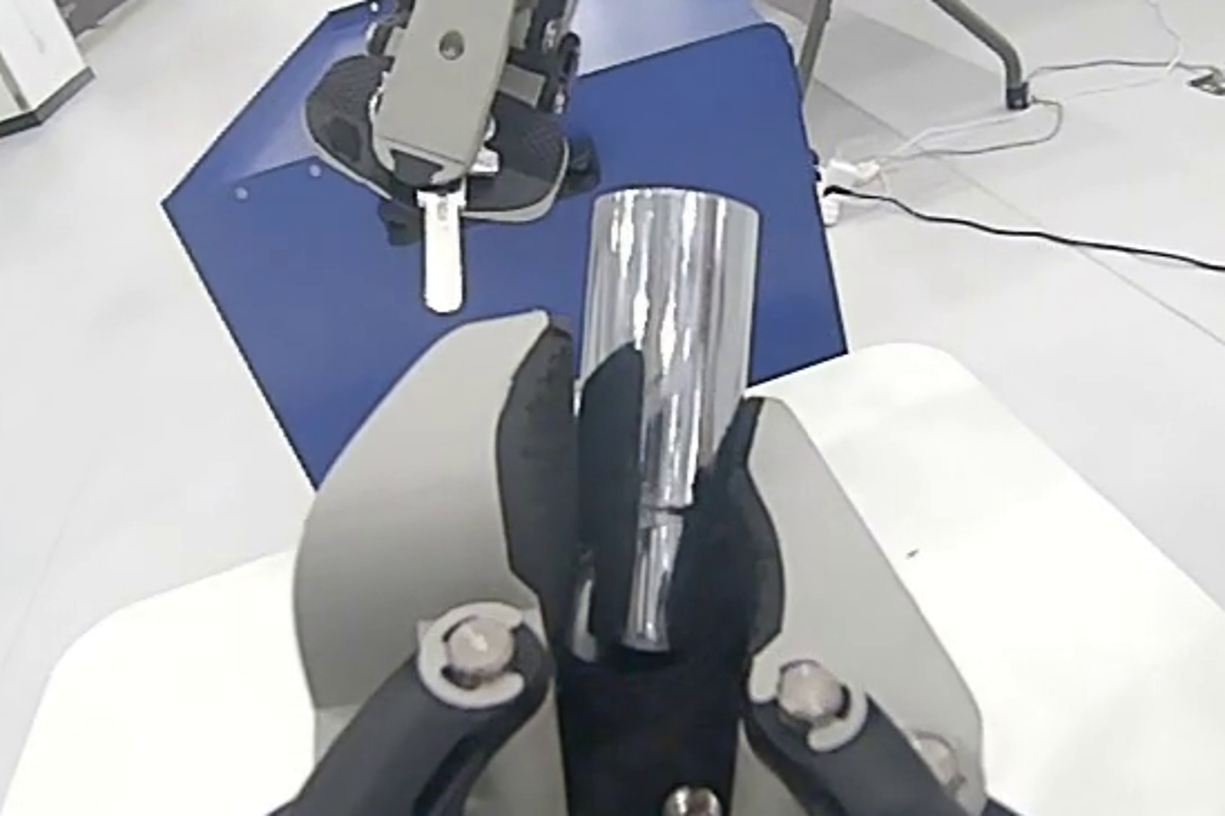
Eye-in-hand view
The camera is 0.36 m above the table.
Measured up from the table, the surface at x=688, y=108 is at 0.18 m.
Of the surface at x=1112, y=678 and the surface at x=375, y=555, the surface at x=375, y=555 is higher.
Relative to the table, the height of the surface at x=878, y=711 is 0.29 m.
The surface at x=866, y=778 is 0.29 m above the table.
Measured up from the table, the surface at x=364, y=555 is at 0.31 m.
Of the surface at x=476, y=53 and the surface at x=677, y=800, the surface at x=476, y=53 is higher.
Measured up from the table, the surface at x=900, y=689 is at 0.29 m.
